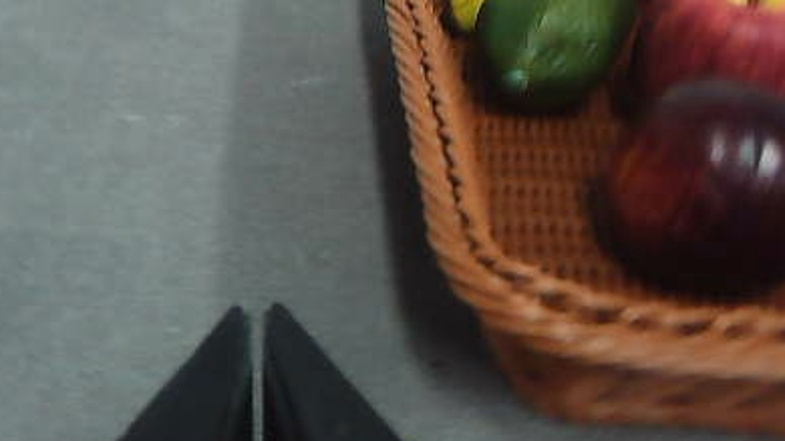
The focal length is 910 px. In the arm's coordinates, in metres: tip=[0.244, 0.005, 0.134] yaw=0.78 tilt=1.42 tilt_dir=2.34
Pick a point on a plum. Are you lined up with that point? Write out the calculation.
Plum: pixel (721, 184)
Going straight down, the gripper lands: below the image
Offset right in the image: about 0.133 m
Offset up in the image: about 0.122 m
Image right, in the arm's axes = (cos(yaw), sin(yaw)) = (cos(0.78), sin(0.78)) = (0.711, 0.703)
Image up, in the arm's axes = (-sin(yaw), cos(yaw)) = (-0.703, 0.711)
Move = offset right * image right + offset up * image up = 0.133 * (0.711, 0.703) + 0.122 * (-0.703, 0.711) = (0.009, 0.180) m
New position = tip + move = (0.244, 0.005) + (0.009, 0.180) = (0.253, 0.185) m
Distance to move = sqrt(0.009^2 + 0.180^2) = 0.180 m
Lined up (within 0.02 m)? 0.180 >= 0.02, so no
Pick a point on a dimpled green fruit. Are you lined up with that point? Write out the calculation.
Dimpled green fruit: pixel (556, 25)
Going straight down, the gripper lands: below the image
Offset right in the image: about 0.114 m
Offset up in the image: about 0.221 m
Image right, in the arm's axes = (cos(yaw), sin(yaw)) = (cos(0.78), sin(0.78)) = (0.711, 0.703)
Image up, in the arm's axes = (-sin(yaw), cos(yaw)) = (-0.703, 0.711)
Move = offset right * image right + offset up * image up = 0.114 * (0.711, 0.703) + 0.221 * (-0.703, 0.711) = (-0.074, 0.237) m
New position = tip + move = (0.244, 0.005) + (-0.074, 0.237) = (0.170, 0.242) m
Distance to move = sqrt((-0.074)^2 + 0.237^2) = 0.248 m
Lined up (within 0.02 m)? 0.248 >= 0.02, so no
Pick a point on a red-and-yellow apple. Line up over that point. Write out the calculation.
Red-and-yellow apple: pixel (741, 23)
Going straight down, the gripper lands: below the image
Offset right in the image: about 0.167 m
Offset up in the image: about 0.195 m
Image right, in the arm's axes = (cos(yaw), sin(yaw)) = (cos(0.78), sin(0.78)) = (0.711, 0.703)
Image up, in the arm's axes = (-sin(yaw), cos(yaw)) = (-0.703, 0.711)
Move = offset right * image right + offset up * image up = 0.167 * (0.711, 0.703) + 0.195 * (-0.703, 0.711) = (-0.018, 0.256) m
New position = tip + move = (0.244, 0.005) + (-0.018, 0.256) = (0.226, 0.261) m
Distance to move = sqrt((-0.018)^2 + 0.256^2) = 0.257 m
Already lined up (within 0.02 m)? 0.257 >= 0.02, so no
